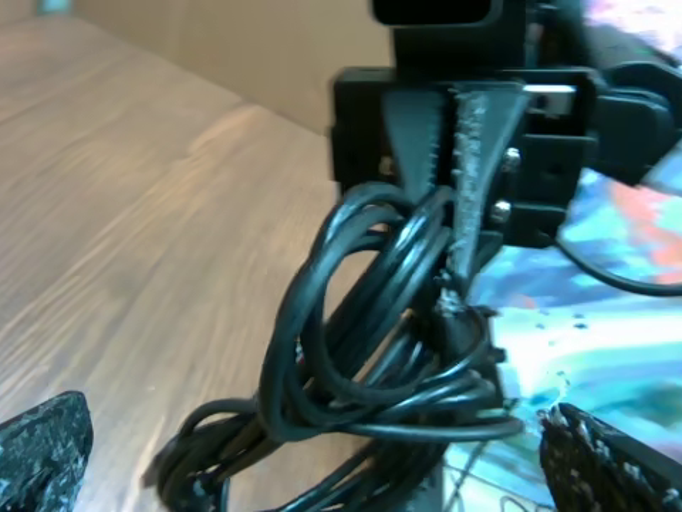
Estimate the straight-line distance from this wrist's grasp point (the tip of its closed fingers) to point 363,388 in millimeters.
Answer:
17

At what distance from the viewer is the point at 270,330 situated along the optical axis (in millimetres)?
521

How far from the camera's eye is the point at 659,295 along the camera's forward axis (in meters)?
0.364

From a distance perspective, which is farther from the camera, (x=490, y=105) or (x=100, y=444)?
(x=100, y=444)

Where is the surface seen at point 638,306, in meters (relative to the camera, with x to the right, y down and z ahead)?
(0.230, 0.039, 0.364)

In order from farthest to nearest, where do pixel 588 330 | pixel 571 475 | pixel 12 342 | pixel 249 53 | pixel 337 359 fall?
pixel 249 53 > pixel 12 342 > pixel 588 330 > pixel 337 359 > pixel 571 475

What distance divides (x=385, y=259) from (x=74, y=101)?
719 mm

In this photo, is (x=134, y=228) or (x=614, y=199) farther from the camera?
(x=614, y=199)

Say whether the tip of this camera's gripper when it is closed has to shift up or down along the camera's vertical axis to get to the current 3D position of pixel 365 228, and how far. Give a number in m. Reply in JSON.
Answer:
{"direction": "up", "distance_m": 0.040}

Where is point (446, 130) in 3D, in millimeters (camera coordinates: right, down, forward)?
(38, -45, 167)

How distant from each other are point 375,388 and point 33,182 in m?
0.567

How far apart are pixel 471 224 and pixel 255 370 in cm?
38.8

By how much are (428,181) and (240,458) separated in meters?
0.099

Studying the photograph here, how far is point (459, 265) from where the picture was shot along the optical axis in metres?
0.128

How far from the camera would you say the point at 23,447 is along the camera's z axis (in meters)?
0.072

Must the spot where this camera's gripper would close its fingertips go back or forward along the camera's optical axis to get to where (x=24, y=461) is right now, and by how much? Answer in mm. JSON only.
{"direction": "back", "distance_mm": 23}

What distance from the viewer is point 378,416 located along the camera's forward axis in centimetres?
11.8

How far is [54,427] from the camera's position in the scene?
80mm

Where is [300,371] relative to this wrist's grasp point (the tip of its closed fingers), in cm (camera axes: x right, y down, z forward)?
(-0.4, -1.0, 0.1)

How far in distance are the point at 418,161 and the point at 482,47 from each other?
0.067m

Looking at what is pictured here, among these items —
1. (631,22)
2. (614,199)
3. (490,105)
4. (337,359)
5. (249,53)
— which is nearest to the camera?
(337,359)

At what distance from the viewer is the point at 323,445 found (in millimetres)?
450

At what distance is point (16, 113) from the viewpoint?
594 mm

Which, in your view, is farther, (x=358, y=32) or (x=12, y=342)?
(x=358, y=32)

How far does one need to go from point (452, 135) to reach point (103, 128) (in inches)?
24.55

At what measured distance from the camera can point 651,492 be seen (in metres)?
0.067

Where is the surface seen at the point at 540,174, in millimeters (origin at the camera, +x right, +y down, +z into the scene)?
(81, -33, 192)
